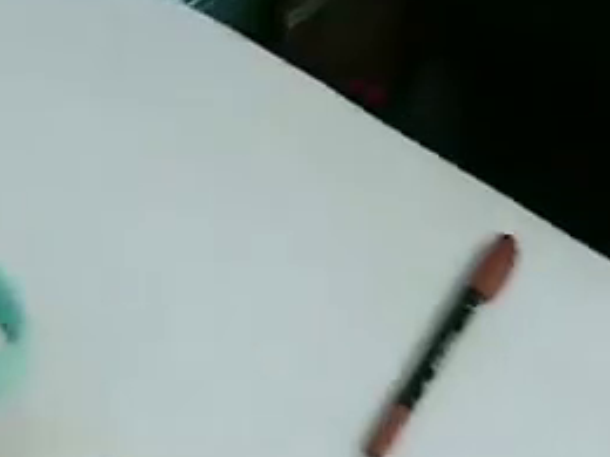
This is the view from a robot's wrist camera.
- what is distance of point (247, 338) to the camera
A) 8.5 in
B) 35.7 in
C) 17.4 in
D) 4.1 in
- C
- What's the z-distance of the black pen seen at (439, 350) from the camera?
A) 8.3 in
B) 17.5 in
- B
- Point (308, 146) — depth?
A) 11.6 in
B) 20.1 in
- B
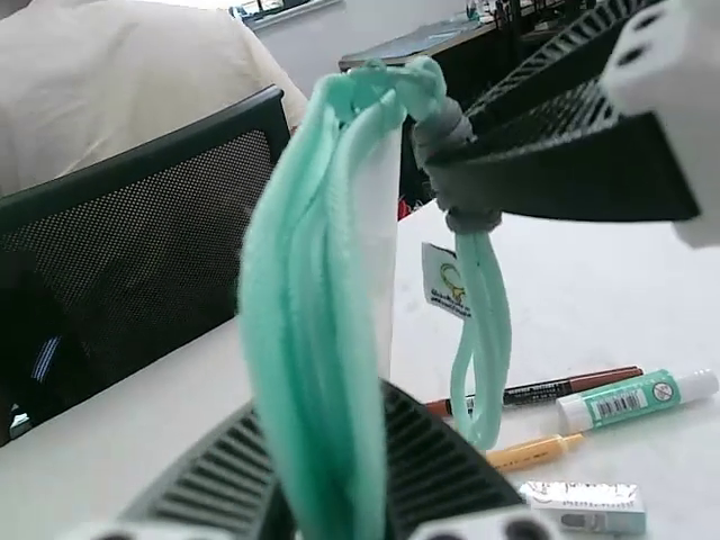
- what is distance of the eraser seen at (585, 502) to the camera
A) 20.1 in
B) 9.2 in
- B
- What's the z-distance of the yellow pencil seen at (537, 453) from the camera?
A) 20.1 in
B) 10.5 in
- B
- The green label seen at (632, 398) — depth?
A) 10.6 in
B) 21.2 in
C) 15.0 in
- A
